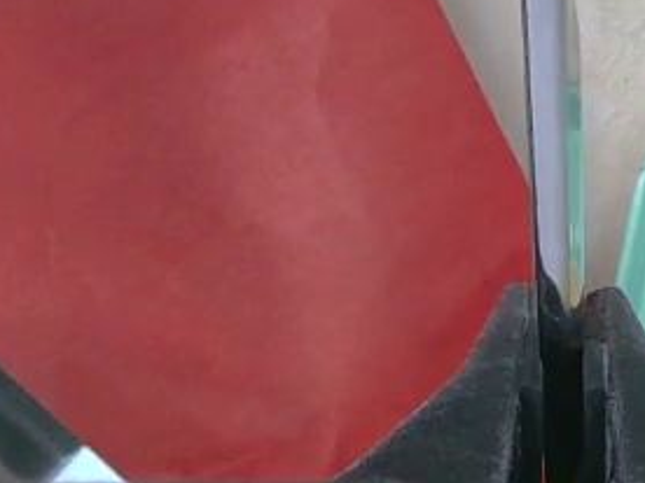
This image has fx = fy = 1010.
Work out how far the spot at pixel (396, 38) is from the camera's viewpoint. 27.9 cm
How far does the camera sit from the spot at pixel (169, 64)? 29.1 cm
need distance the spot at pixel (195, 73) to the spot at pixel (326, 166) 4.5 cm
